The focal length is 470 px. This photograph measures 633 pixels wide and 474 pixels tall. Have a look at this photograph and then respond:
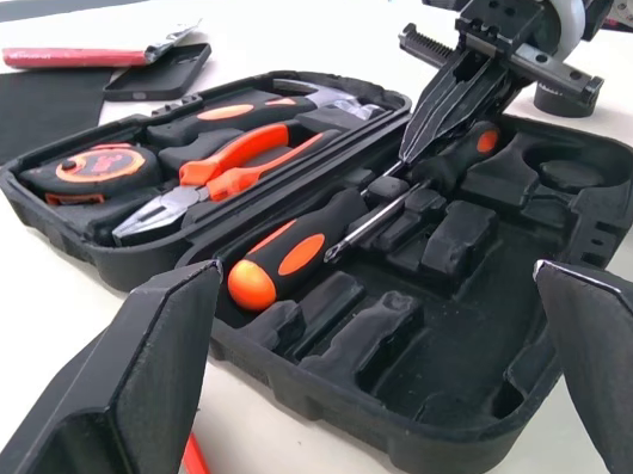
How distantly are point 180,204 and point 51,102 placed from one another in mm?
302

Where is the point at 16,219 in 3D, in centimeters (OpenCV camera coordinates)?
(-17.9, -1.1, 28.8)

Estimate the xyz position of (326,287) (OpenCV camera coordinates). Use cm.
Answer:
(0.4, 2.1, 19.3)

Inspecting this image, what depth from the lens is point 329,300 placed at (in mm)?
187

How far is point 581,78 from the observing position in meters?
0.229

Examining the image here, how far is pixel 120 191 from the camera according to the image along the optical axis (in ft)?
0.834

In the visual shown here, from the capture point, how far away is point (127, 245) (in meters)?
0.220

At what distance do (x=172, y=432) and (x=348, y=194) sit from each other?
175 millimetres

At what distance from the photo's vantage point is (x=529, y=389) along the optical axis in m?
0.135

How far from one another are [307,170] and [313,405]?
0.452 ft

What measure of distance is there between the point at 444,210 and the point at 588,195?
74mm

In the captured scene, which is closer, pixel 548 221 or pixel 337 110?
pixel 548 221

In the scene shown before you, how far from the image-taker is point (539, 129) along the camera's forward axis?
0.285 m

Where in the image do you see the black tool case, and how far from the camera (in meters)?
(354, 358), 0.154 meters

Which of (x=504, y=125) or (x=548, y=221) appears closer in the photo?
(x=548, y=221)

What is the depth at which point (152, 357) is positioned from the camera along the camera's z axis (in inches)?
2.68

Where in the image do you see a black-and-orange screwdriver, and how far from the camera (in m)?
(297, 246), 0.205 m

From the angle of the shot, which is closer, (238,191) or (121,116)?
(238,191)

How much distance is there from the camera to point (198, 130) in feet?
1.017
